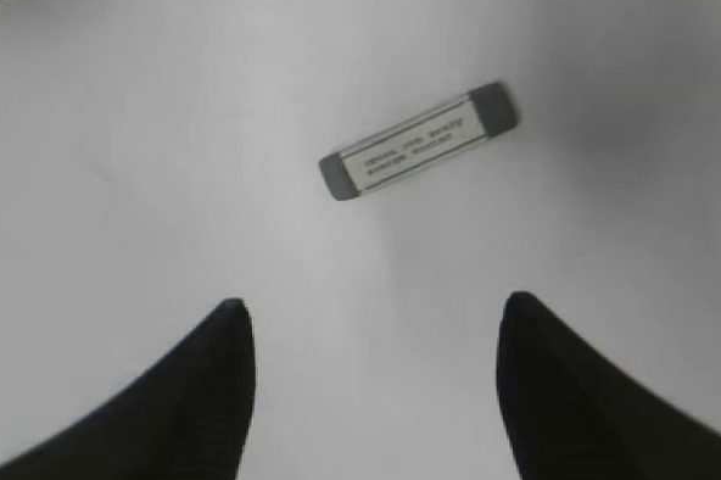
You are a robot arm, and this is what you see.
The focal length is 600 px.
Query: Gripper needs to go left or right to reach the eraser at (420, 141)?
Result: Right, no doubt.
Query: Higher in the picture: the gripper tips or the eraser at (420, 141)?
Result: The eraser at (420, 141) is higher in the picture.
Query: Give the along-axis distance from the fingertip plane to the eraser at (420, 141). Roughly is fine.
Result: Around 7 cm to go.
